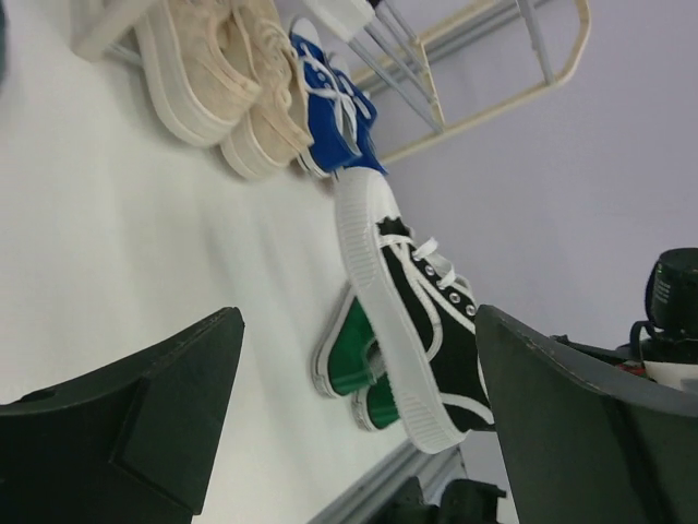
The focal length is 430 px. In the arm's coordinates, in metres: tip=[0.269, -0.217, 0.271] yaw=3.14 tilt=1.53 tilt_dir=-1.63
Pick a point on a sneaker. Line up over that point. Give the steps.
Sneaker: at (418, 305)
Where the gripper would land: (23, 425)
Error right in the image ≈ 0.154 m
Error up in the image ≈ 0.096 m
Image right, in the arm's axes = (cos(yaw), sin(yaw)) = (cos(3.14), sin(3.14)) = (-1.000, 0.002)
Image up, in the arm's axes = (-sin(yaw), cos(yaw)) = (-0.002, -1.000)
Move = error right · image right + error up · image up = 0.154 · (-1.000, 0.002) + 0.096 · (-0.002, -1.000) = (-0.154, -0.096) m
Target = tip + move = (0.269, -0.217) + (-0.154, -0.096) = (0.115, -0.313) m
Distance to move = √((-0.154)² + (-0.096)²) = 0.181 m
Lined up before the move (within 0.02 m)? 0.181 ≥ 0.02, so no
